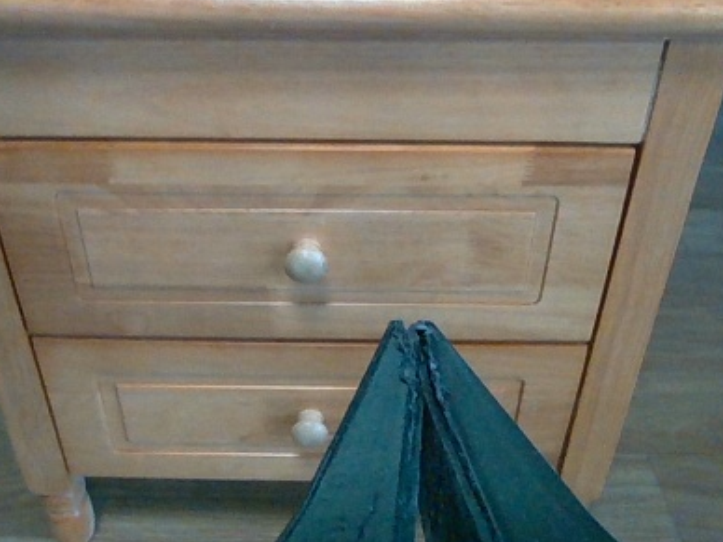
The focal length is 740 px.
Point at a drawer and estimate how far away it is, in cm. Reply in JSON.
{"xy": [148, 239], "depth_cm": 45.4}
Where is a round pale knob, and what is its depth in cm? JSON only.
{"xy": [304, 261], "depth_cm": 44.2}
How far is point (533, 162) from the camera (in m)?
0.423
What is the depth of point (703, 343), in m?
0.883
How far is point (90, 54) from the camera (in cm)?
39.1
